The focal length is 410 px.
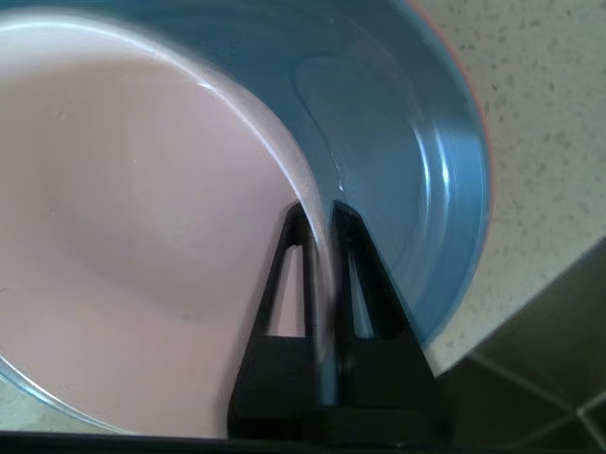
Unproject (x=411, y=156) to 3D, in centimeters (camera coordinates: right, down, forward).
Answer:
(4.6, -3.0, 17.9)

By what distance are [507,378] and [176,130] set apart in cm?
59.3

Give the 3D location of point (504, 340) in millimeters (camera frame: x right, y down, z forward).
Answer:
(268, 152, 560)

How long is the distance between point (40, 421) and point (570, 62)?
0.32m

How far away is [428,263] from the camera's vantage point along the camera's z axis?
20.3cm

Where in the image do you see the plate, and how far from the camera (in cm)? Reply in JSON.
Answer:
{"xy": [397, 145], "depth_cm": 17.6}

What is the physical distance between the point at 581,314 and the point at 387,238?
0.50 meters

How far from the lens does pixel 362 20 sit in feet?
0.49

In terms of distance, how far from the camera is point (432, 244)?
199 millimetres

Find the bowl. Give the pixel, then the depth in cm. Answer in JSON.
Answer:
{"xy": [95, 221], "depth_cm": 17.5}

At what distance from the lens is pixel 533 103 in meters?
0.18

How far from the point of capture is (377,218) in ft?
0.61

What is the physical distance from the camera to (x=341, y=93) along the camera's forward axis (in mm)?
164

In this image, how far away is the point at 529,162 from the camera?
19.1 centimetres

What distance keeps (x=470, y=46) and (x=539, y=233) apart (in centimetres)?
10.3

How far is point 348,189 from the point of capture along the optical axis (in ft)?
0.59
